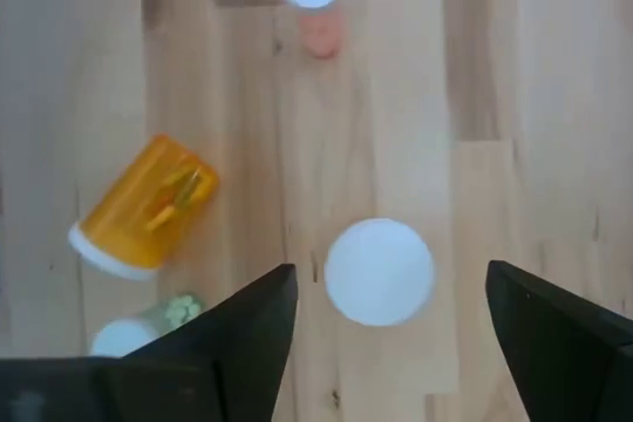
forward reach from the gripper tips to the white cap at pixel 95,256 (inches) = 2.5
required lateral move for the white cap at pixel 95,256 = left
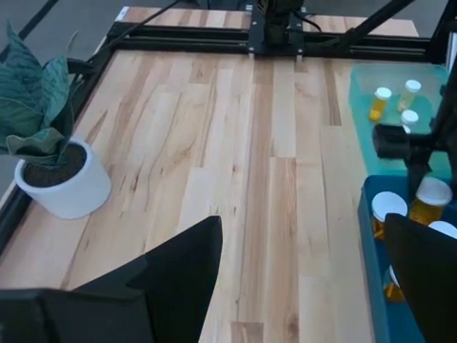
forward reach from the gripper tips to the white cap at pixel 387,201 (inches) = 10.9
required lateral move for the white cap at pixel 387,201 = right
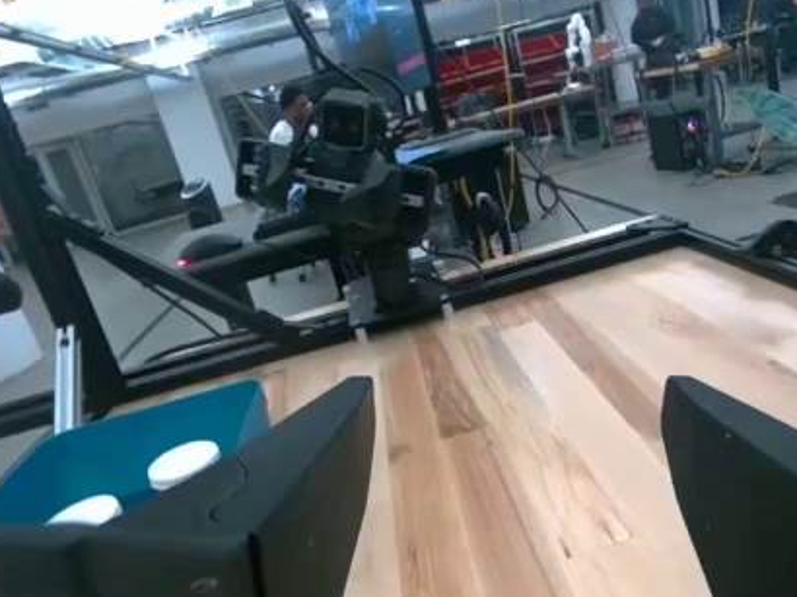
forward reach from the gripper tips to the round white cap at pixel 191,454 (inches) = 10.5
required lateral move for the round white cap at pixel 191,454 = left
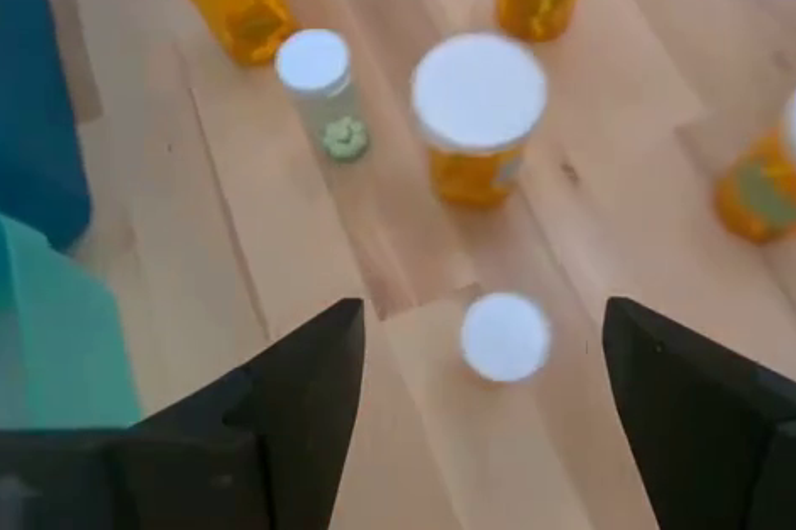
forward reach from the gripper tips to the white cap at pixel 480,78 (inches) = 3.6
